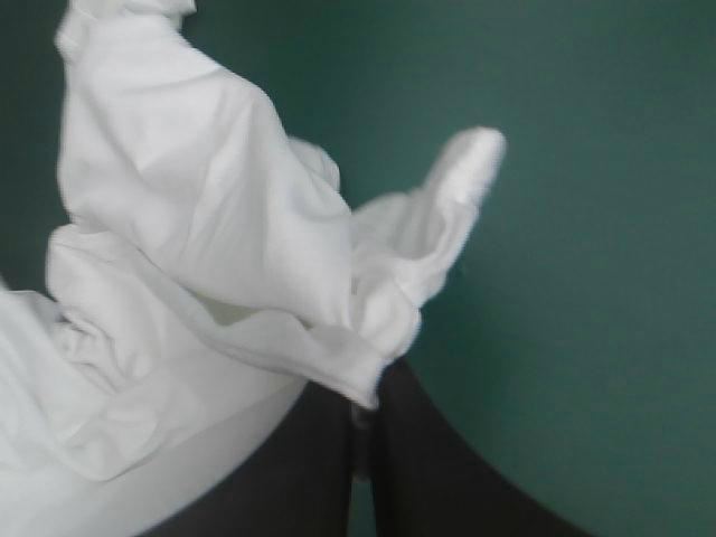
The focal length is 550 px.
1. Has the spot at pixel <596, 330> got more than 60 cm of space between it and the camera?
A) Yes
B) No
B
2. Next, the distance between the spot at pixel <448, 465> and the spot at pixel <625, 326>.
A) 25.3 cm
B) 64.1 cm
C) 40.3 cm
A
3. nearer the camera? the spot at pixel <448, 465> or the spot at pixel <625, 326>
A) the spot at pixel <448, 465>
B) the spot at pixel <625, 326>
A
4. Give the depth of the spot at pixel <291, 497> relative to the camera.
A) 6.7 cm
B) 14.6 cm
A
5. What's the as-the-crow-flies distance from the spot at pixel <291, 497> to the spot at pixel <46, 361>?
A) 29.3 cm
B) 42.5 cm
C) 20.2 cm
A
6. I need to know if the spot at pixel <436, 74> is closer than 50 cm to the camera.
A) No
B) Yes
B
7. Please report the distance between the lens and the spot at pixel <689, 242>.
A) 9.2 cm
B) 28.9 cm
C) 19.8 cm
D) 13.5 cm
B
